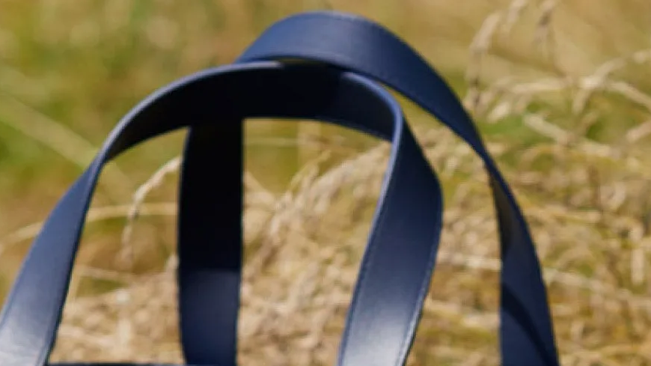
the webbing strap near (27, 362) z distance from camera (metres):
1.30
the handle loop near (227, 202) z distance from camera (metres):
1.41
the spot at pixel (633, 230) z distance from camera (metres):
1.61
